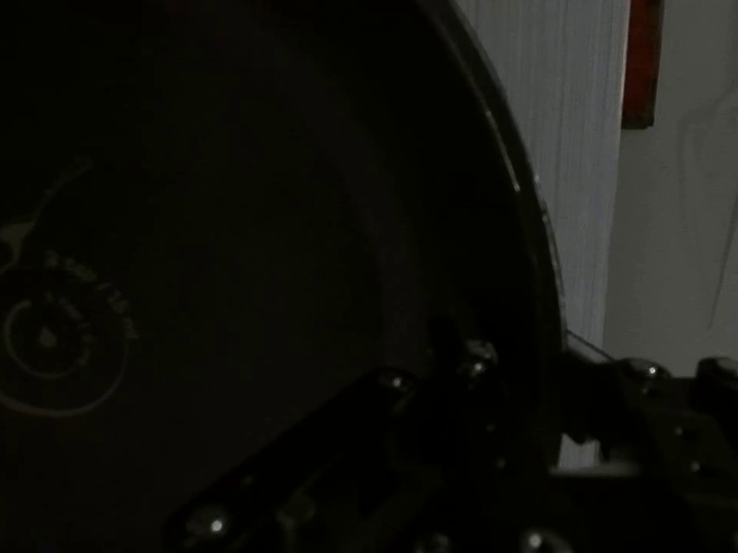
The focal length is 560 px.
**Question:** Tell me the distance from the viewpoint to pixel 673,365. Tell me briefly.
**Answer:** The depth of pixel 673,365 is 371 mm.

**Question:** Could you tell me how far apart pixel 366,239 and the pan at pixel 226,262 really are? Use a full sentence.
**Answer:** The 3D distance between pixel 366,239 and the pan at pixel 226,262 comes to 45 mm.

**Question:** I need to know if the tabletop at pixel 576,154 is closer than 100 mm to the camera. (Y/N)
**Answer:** N

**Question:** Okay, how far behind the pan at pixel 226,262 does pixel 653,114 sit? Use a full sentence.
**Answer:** The additional distance from the camera to pixel 653,114, beyond the pan at pixel 226,262, is 158 mm.

